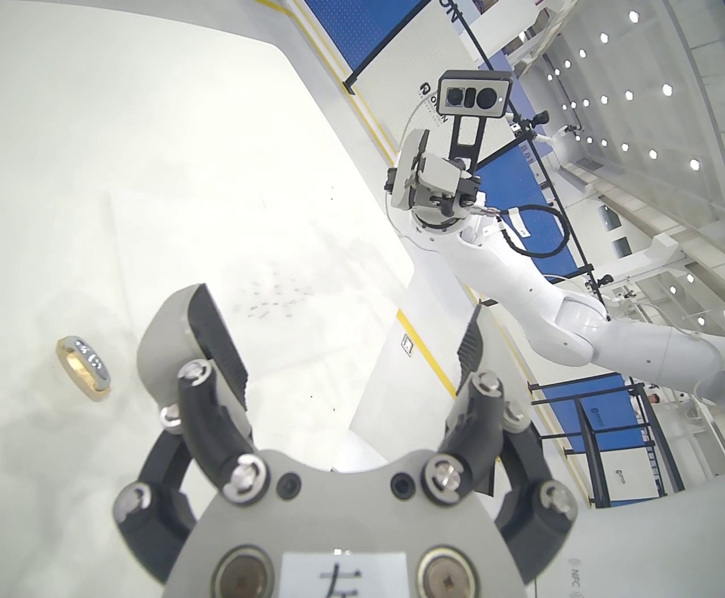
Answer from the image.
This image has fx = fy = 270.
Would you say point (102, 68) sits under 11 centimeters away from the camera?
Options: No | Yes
No
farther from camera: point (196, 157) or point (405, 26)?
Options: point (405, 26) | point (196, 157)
point (405, 26)
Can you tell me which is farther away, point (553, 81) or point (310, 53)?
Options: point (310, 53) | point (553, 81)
point (553, 81)
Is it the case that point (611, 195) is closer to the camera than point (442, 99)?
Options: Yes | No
No
